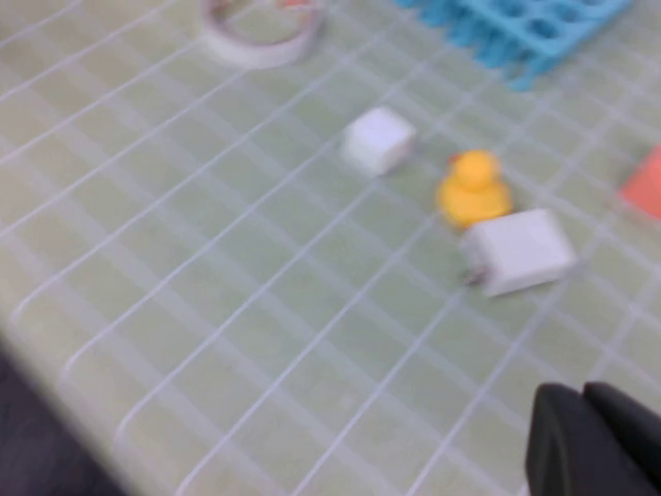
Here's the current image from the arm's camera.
- farther from viewpoint pixel [403, 97] vs pixel [252, 354]: pixel [403, 97]
- viewer distance to pixel [357, 113]: 50.0 cm
- estimated depth of pixel [93, 402]: 36.8 cm
- nearer to lens (pixel [291, 396] / pixel [301, 114]): pixel [291, 396]
- pixel [501, 19] distance from viewpoint: 50.2 cm
